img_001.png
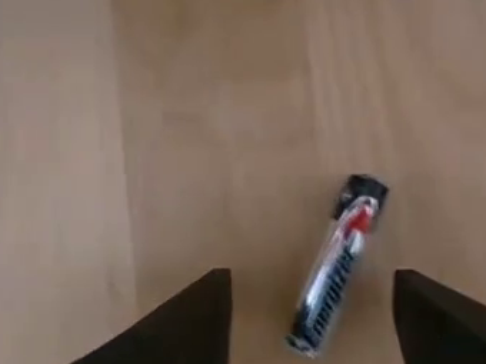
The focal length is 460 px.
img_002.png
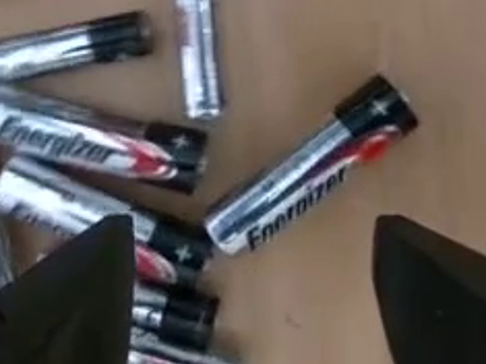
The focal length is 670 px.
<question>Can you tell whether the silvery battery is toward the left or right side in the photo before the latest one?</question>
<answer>Right</answer>
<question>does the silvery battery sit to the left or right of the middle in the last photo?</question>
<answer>Right</answer>
